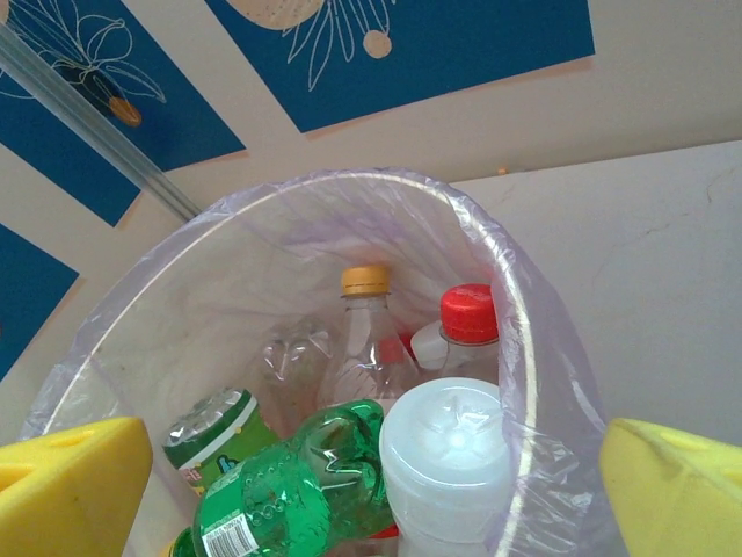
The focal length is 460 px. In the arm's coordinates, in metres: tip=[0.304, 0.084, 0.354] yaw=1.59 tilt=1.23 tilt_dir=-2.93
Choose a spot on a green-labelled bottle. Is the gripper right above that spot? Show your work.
Green-labelled bottle: pixel (310, 493)
Where the gripper would land: (475, 517)
Offset right in the picture ≈ -0.083 m
Offset up in the picture ≈ 0.025 m
Picture right, in the arm's axes = (cos(yaw), sin(yaw)) = (cos(1.59), sin(1.59)) = (-0.019, 1.000)
Picture up, in the arm's axes = (-sin(yaw), cos(yaw)) = (-1.000, -0.019)
Move = offset right × picture right + offset up × picture up = -0.083 × (-0.019, 1.000) + 0.025 × (-1.000, -0.019) = (-0.023, -0.083) m
Target = tip + move = (0.304, 0.084) + (-0.023, -0.083) = (0.281, 0.001) m
Distance to move = √((-0.023)² + (-0.083)²) = 0.086 m
Lined up (within 0.02 m)? 0.086 ≥ 0.02, so no
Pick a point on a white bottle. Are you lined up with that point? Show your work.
White bottle: pixel (444, 449)
Where the gripper would land: (475, 517)
Offset right in the picture ≈ -0.007 m
Offset up in the picture ≈ 0.021 m
Picture right, in the arm's axes = (cos(yaw), sin(yaw)) = (cos(1.59), sin(1.59)) = (-0.019, 1.000)
Picture up, in the arm's axes = (-sin(yaw), cos(yaw)) = (-1.000, -0.019)
Move = offset right × picture right + offset up × picture up = -0.007 × (-0.019, 1.000) + 0.021 × (-1.000, -0.019) = (-0.021, -0.007) m
Target = tip + move = (0.304, 0.084) + (-0.021, -0.007) = (0.283, 0.077) m
Distance to move = √((-0.021)² + (-0.007)²) = 0.022 m
Lined up (within 0.02 m)? 0.022 ≥ 0.02, so no
